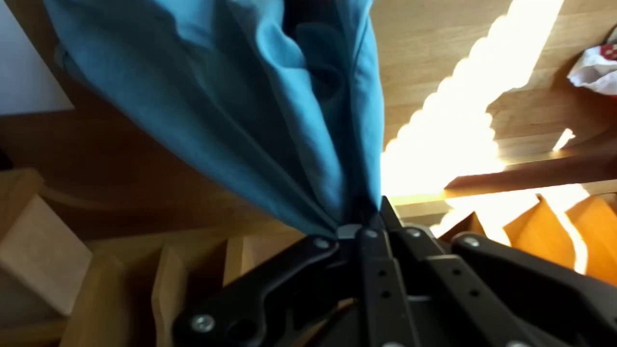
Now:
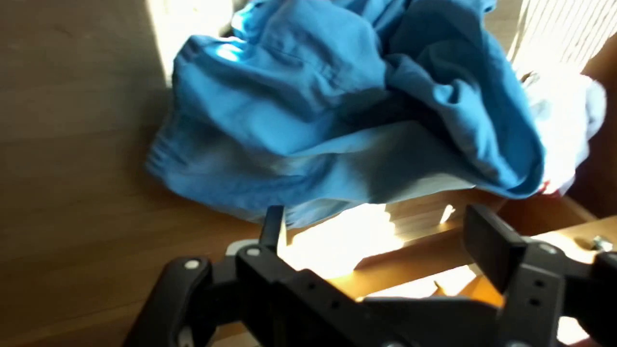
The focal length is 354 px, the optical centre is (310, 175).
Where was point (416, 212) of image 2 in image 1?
[527, 133]
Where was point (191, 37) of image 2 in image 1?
out of view
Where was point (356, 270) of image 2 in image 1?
[448, 189]
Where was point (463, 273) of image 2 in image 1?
[575, 192]
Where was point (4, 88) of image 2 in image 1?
out of view
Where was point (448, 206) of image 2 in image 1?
[566, 130]
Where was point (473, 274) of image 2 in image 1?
[586, 193]
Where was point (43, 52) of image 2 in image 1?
out of view
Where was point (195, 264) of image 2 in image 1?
on the gripper
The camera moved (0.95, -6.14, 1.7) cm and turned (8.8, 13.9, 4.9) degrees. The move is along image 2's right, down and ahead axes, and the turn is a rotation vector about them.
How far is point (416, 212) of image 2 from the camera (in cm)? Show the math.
In image 1: (527, 133)
Lens distortion: small
Corrected for the turn = (527, 133) rotated by (-8.8, -13.9, -4.9) degrees = (419, 176)
Shift in y = 176 - 212 = -36 px
Pixels from centre = 176 - 175 = 1 px
Depth = (focal length * move down - pixels from centre * move ahead) / shift = (354 * (-6.14) - 1 * 1.7) / (-36) = (-2173.56 - 1.7) / (-36) = -2175.26 / (-36) = 60.4 cm
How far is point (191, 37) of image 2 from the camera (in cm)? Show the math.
In image 1: out of view, so can't triangulate
Estimated depth ~ 26.2 cm
